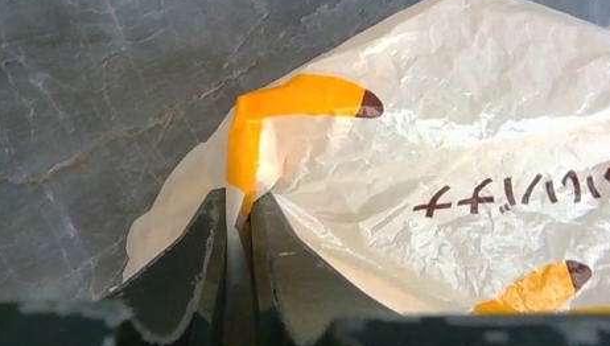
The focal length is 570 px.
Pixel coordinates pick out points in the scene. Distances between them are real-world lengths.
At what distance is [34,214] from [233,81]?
0.10 meters

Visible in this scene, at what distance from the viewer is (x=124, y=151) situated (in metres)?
0.21

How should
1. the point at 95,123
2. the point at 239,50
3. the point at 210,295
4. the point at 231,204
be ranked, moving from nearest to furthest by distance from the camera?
the point at 210,295 < the point at 231,204 < the point at 95,123 < the point at 239,50

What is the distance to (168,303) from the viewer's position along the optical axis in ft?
0.26

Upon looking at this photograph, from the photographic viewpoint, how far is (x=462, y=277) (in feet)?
0.55

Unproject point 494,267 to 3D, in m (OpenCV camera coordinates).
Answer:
(0.053, 0.027, 0.171)

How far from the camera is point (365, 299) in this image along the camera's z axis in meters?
0.08

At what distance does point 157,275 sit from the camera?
89 mm

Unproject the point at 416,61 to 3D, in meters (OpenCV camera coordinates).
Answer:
(0.028, -0.029, 0.148)

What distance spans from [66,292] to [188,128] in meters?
0.08

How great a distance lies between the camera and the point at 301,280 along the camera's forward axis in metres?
0.09

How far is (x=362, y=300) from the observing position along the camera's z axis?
0.08 metres

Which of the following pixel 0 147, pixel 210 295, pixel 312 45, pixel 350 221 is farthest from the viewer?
pixel 312 45

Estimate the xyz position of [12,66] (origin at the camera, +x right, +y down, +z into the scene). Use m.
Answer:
(-0.099, -0.036, 0.182)

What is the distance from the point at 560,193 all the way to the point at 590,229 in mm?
15

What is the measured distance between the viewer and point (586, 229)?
0.18 m

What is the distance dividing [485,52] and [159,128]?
126 millimetres

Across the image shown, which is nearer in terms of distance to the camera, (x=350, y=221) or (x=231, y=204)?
(x=231, y=204)

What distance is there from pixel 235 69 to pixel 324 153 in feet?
0.39

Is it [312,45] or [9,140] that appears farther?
[312,45]

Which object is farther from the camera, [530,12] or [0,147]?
[0,147]

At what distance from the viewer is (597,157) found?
17.6 centimetres

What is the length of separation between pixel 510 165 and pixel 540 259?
0.03m
